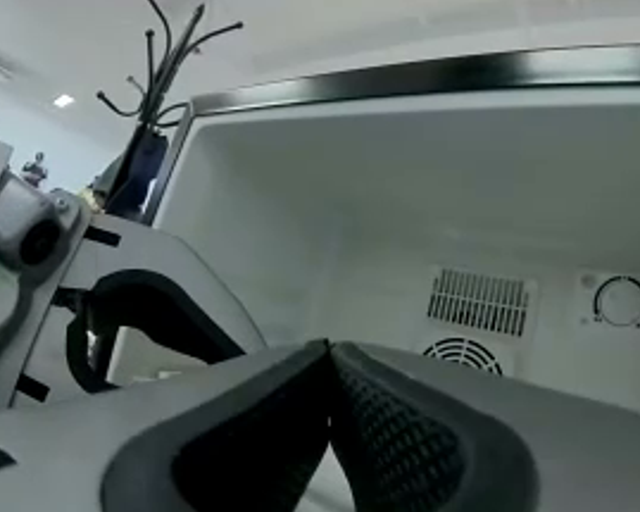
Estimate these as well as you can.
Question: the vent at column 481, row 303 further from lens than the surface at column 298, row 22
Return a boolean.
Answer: false

